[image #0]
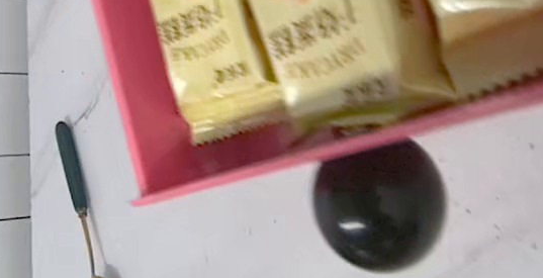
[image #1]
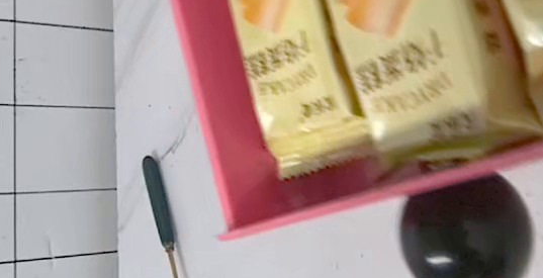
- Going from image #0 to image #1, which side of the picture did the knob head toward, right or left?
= right
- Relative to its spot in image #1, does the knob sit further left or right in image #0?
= left
